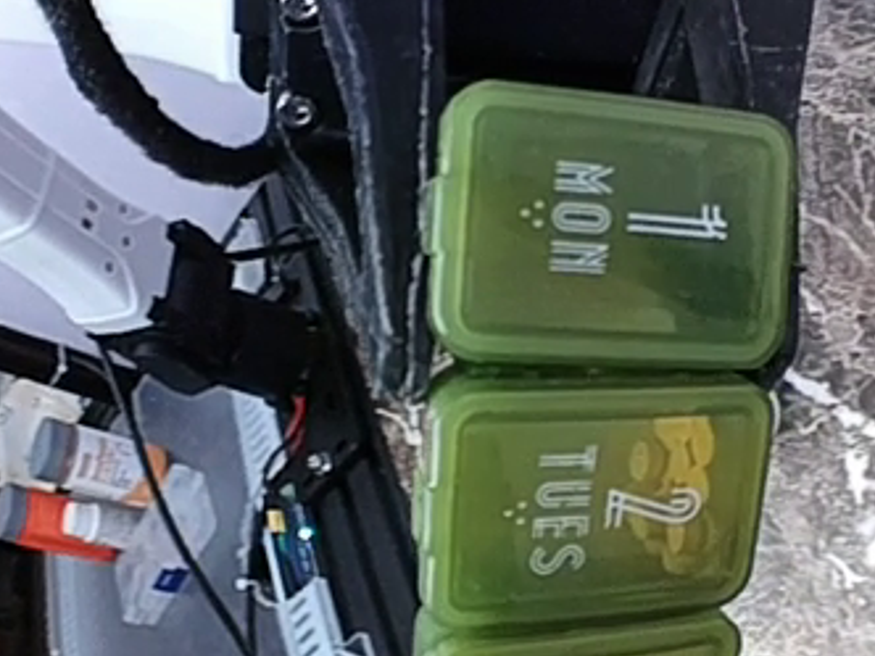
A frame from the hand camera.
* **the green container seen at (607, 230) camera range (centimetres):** 9
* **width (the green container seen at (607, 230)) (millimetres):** 28
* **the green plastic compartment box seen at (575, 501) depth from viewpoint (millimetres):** 94
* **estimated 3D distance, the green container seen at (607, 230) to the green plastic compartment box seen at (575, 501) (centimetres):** 3
